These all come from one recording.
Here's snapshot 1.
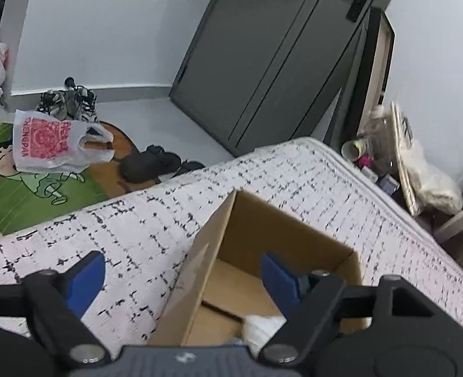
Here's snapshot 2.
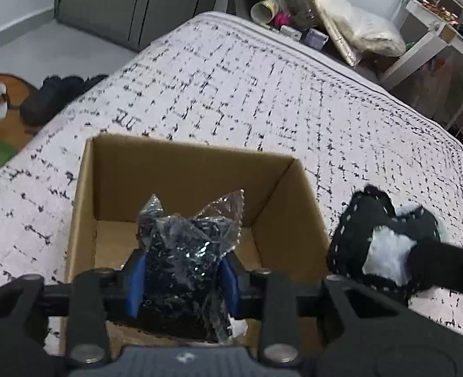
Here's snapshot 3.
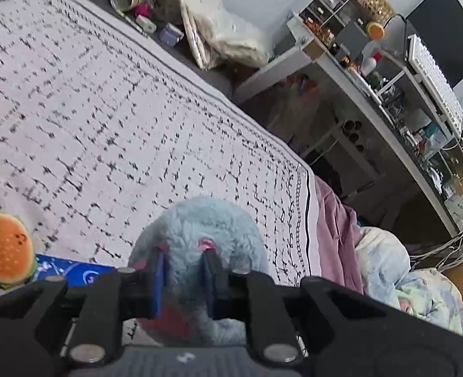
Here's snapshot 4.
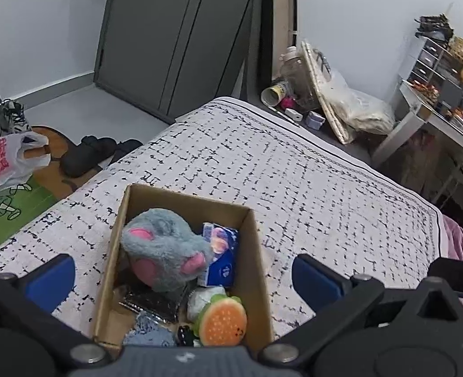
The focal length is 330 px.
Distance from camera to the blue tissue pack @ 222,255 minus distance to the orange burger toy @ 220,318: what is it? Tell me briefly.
My estimate is 0.064 m.

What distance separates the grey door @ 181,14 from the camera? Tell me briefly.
About 1.340 m from the camera.

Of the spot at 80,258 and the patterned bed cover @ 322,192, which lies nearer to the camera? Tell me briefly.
That would be the spot at 80,258.

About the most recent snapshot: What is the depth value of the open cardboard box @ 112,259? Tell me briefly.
Maybe 0.289 m.

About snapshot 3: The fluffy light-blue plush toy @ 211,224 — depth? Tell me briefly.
That's 0.152 m.

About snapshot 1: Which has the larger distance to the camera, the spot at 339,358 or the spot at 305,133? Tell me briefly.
My answer is the spot at 305,133.

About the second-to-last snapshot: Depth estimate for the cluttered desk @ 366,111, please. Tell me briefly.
I'd say 0.728 m.

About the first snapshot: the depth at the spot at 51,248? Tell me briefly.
Depth: 0.271 m.

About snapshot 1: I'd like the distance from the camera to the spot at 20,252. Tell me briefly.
Looks like 0.249 m.

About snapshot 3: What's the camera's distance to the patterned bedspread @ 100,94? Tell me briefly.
Maybe 0.431 m.

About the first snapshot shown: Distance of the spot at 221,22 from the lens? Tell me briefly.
Maybe 1.499 m.

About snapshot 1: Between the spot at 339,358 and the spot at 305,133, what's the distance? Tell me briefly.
They're about 1.418 m apart.

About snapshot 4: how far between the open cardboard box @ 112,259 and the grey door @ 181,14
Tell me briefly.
Estimated: 1.358 m.

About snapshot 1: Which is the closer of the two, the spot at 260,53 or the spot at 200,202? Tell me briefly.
That's the spot at 200,202.

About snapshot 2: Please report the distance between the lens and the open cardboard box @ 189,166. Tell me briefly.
Depth: 0.236 m.

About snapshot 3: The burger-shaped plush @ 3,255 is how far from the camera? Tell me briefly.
I'd estimate 0.207 m.

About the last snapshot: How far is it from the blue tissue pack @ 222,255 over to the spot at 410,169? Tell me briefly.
I'd say 1.006 m.

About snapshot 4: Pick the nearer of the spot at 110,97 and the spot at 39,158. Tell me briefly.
Closer: the spot at 39,158

